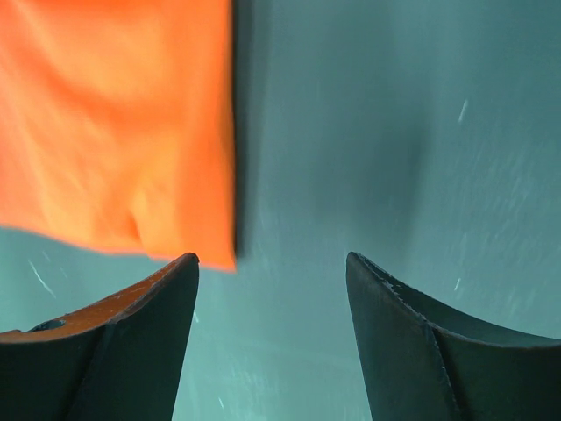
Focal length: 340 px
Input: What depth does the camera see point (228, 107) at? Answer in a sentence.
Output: In this image, the depth of point (228, 107) is roughly 7 in.
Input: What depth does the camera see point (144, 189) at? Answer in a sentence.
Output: In this image, the depth of point (144, 189) is roughly 8 in.
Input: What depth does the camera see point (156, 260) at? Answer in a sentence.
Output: In this image, the depth of point (156, 260) is roughly 9 in.
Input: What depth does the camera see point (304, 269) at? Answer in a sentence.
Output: In this image, the depth of point (304, 269) is roughly 8 in.
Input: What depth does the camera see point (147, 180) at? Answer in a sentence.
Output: In this image, the depth of point (147, 180) is roughly 8 in.
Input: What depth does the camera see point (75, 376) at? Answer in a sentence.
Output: In this image, the depth of point (75, 376) is roughly 2 in.
